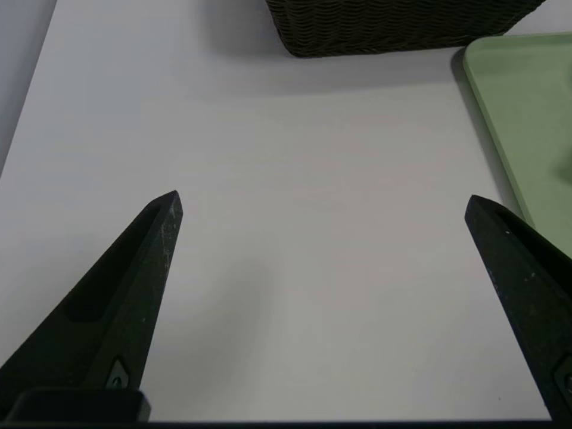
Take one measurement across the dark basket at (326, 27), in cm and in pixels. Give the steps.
Real size ≈ 22.5 cm
Edge pixels: (277, 28), (509, 28)
Size in the image = 509 − 277 = 232 px
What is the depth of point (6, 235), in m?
0.295
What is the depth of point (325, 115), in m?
0.348
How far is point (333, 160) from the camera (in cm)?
32.5
